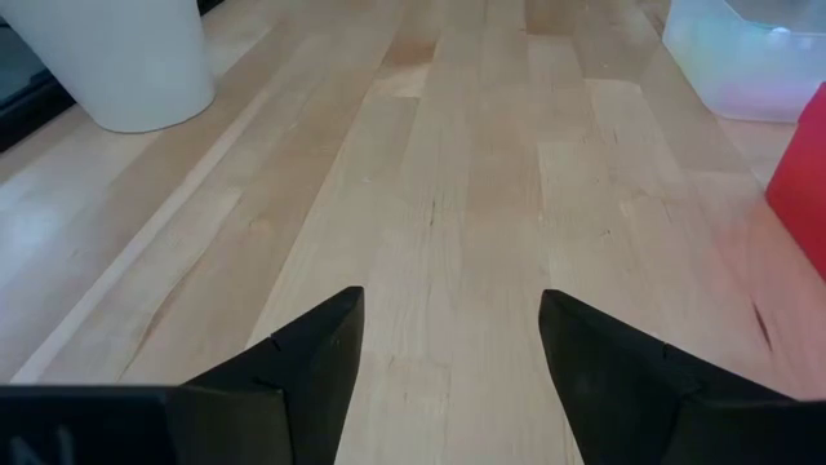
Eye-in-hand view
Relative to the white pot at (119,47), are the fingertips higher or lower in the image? Lower
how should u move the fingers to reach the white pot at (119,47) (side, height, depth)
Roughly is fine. Left by 21 cm, up by 8 cm and forward by 20 cm
